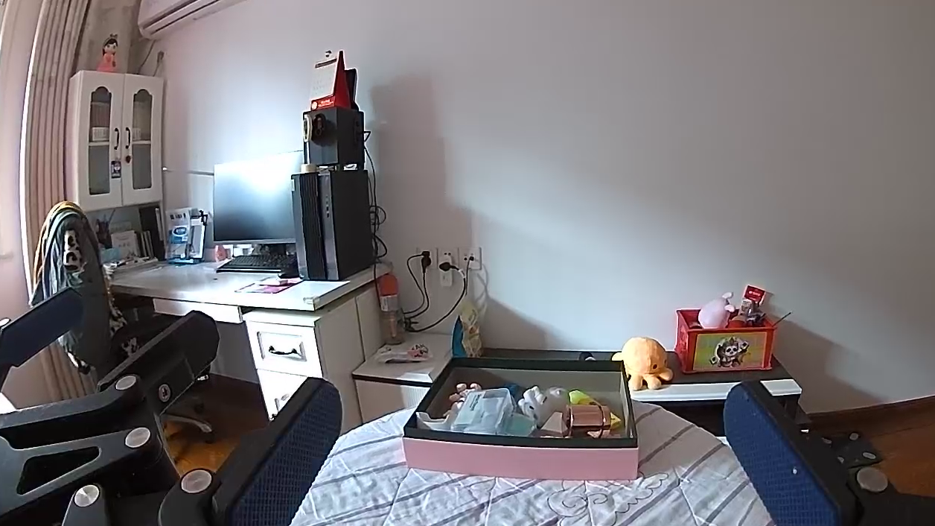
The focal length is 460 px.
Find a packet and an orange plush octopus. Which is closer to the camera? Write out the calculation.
Packet: at (487, 409), depth ≈ 55.3 cm
Orange plush octopus: at (647, 360), depth ≈ 136.5 cm
Compare the depths: 55.3 < 136.5
Closer to the camera: packet
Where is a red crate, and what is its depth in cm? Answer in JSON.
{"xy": [725, 344], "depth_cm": 140.2}
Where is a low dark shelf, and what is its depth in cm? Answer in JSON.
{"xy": [717, 383], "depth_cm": 134.0}
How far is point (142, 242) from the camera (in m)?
1.85
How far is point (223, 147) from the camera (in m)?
1.79
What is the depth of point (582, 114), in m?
1.57
